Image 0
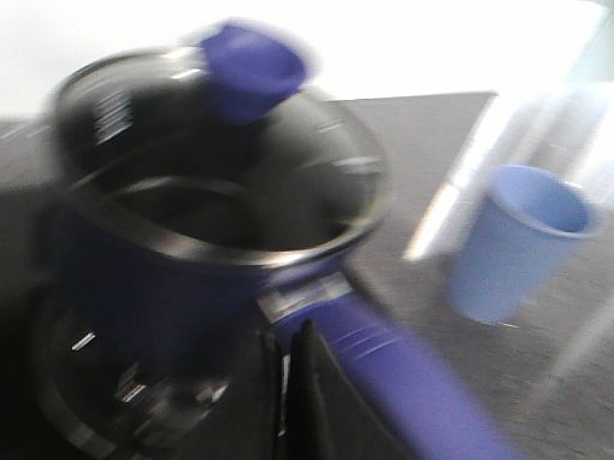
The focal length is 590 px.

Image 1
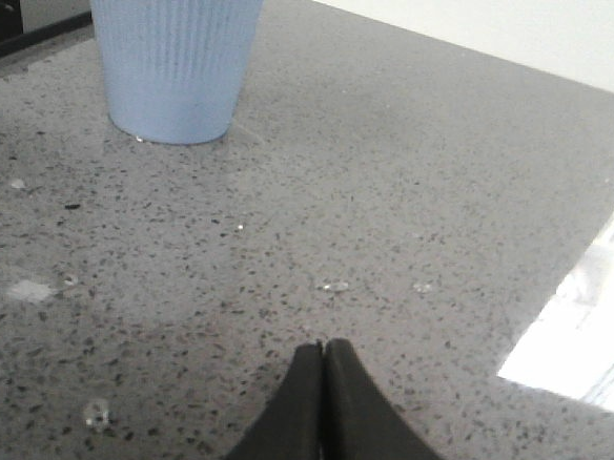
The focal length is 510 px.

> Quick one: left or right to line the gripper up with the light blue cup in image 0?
Right
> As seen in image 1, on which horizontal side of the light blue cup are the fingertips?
Right
